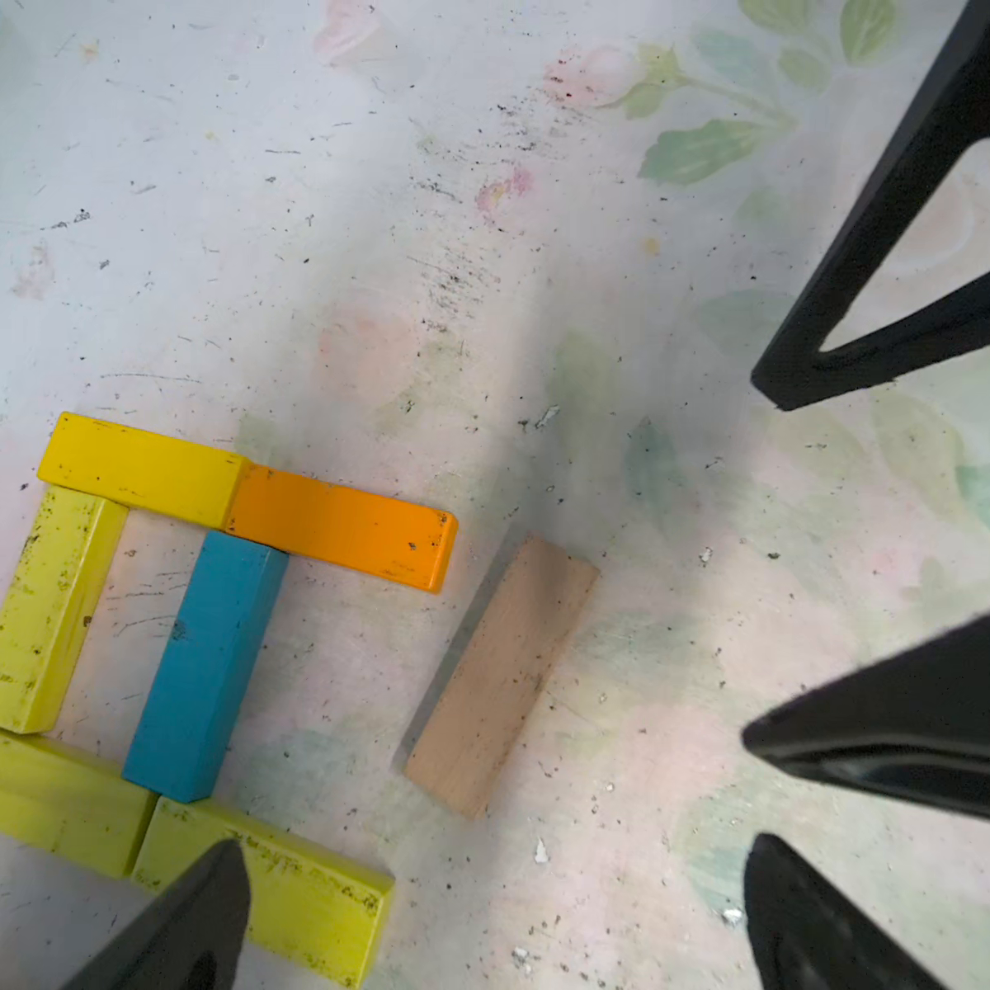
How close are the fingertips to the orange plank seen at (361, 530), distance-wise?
about 5.2 inches

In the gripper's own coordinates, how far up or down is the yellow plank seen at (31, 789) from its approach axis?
3.2 inches down

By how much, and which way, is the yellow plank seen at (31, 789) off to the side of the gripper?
6.7 inches left

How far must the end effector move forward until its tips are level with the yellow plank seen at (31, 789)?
about 3.1 inches

